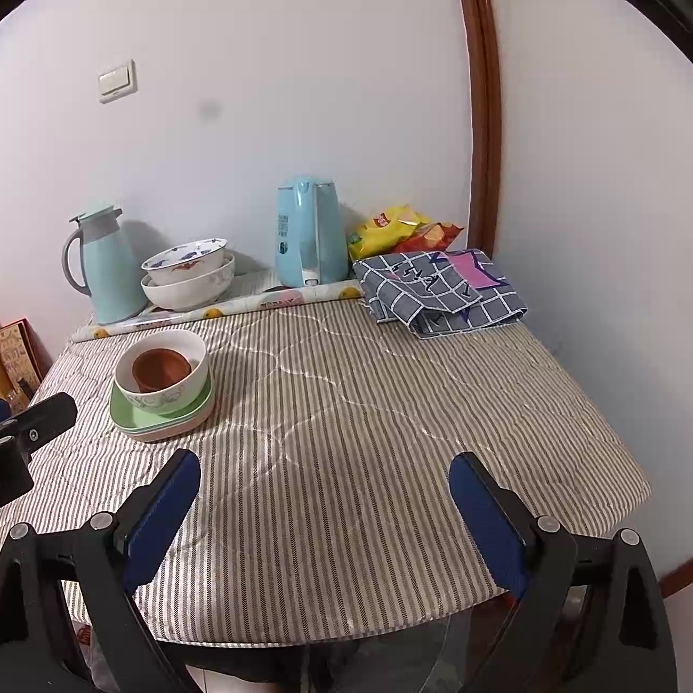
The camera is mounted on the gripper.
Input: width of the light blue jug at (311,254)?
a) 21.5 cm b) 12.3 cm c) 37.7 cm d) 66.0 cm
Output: b
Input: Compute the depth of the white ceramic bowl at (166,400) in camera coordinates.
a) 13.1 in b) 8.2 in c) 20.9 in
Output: a
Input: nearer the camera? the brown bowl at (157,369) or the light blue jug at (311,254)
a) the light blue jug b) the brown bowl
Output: b
